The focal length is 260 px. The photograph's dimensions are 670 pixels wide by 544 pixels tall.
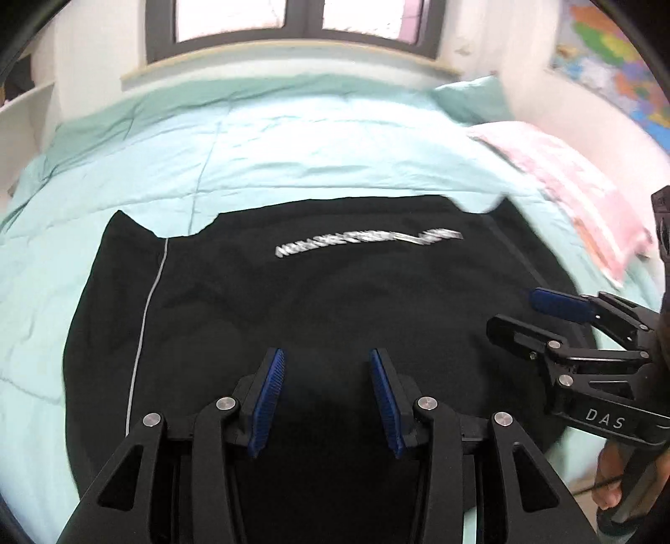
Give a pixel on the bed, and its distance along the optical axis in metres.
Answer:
(251,159), 0.395 metres

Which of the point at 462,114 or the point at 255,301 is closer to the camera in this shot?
the point at 255,301

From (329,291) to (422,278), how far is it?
2.61 inches

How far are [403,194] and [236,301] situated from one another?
320 mm

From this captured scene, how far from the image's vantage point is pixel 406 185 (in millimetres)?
394

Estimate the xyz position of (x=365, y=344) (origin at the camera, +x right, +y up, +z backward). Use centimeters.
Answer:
(2.0, -3.2, -13.9)

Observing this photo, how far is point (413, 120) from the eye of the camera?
0.628 meters

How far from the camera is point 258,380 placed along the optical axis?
91 mm

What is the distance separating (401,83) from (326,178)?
0.767 metres

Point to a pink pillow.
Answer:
(578, 192)

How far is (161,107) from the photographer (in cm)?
53.2

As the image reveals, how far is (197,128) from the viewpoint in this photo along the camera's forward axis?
47.4 centimetres

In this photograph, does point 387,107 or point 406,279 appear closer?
point 406,279

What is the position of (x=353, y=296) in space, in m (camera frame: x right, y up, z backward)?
(0.015, -0.006, -0.159)

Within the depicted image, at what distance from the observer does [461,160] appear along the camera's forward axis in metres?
0.499

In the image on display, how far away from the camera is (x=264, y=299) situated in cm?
15.8

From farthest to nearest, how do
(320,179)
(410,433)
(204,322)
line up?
1. (320,179)
2. (204,322)
3. (410,433)

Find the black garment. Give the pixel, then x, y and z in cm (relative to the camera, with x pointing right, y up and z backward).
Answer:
[318, 318], at (-0.6, -1.8, -15.0)

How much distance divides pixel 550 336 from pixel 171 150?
2.028ft

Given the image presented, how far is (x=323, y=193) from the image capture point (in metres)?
0.351
